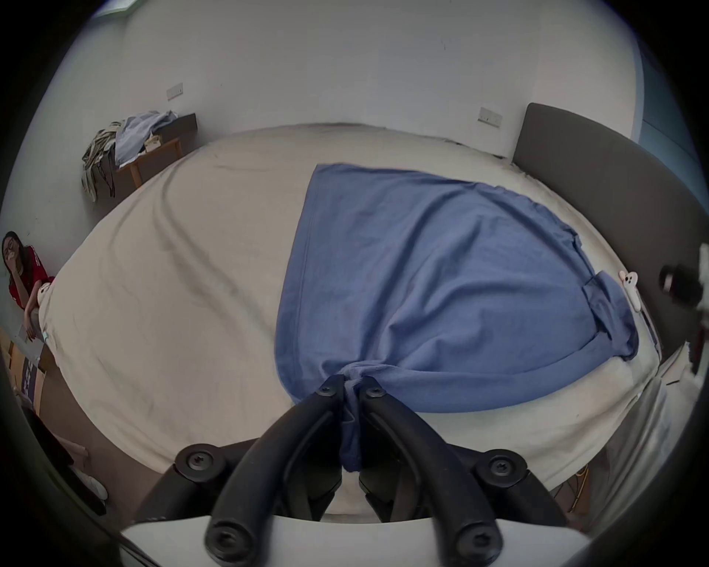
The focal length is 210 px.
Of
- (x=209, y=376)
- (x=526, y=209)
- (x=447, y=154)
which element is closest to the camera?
(x=209, y=376)

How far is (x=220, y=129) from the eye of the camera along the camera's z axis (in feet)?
3.230

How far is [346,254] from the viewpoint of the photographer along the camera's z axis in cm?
23.6

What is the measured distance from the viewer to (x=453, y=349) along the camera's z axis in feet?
0.529

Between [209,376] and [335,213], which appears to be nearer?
[209,376]

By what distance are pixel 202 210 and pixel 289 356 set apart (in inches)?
12.93

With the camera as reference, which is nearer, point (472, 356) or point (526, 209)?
point (472, 356)

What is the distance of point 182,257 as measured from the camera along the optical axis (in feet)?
0.719

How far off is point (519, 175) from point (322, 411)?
4.000ft

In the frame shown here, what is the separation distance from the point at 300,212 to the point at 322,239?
0.076 meters

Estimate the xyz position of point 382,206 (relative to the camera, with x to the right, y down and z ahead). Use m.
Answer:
(0.043, -0.122, 0.309)

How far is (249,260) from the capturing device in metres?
0.221

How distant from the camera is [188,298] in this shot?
184mm

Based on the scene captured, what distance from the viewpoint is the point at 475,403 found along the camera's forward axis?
13.6cm

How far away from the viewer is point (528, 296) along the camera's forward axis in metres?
0.205

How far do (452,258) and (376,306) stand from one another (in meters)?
0.119

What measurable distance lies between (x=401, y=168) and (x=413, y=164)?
0.249ft

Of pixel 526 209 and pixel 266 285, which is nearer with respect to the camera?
pixel 266 285

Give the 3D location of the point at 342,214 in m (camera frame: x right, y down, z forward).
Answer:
(-0.018, -0.102, 0.291)

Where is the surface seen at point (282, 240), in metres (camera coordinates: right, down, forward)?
(-0.090, -0.055, 0.247)

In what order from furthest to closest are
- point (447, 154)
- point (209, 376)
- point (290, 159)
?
1. point (447, 154)
2. point (290, 159)
3. point (209, 376)

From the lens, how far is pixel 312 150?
556mm

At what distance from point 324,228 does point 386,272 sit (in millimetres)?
110
